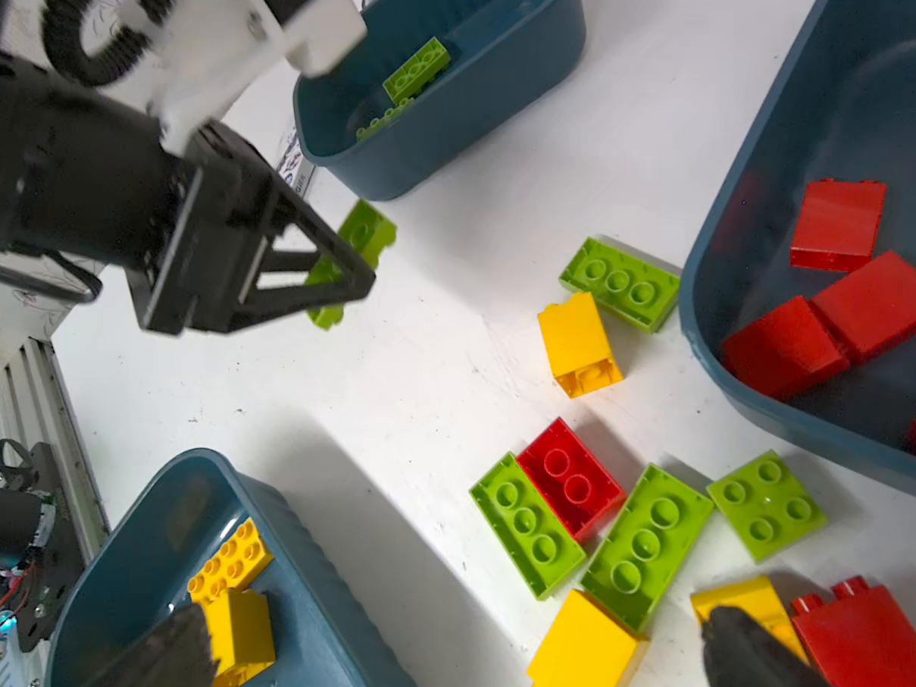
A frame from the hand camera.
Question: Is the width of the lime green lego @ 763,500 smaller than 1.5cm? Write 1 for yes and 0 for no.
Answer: 0

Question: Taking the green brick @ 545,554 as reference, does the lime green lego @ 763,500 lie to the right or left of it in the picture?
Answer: right

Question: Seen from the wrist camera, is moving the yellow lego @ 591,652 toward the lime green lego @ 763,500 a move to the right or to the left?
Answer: right

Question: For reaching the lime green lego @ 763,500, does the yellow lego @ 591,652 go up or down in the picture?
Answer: up

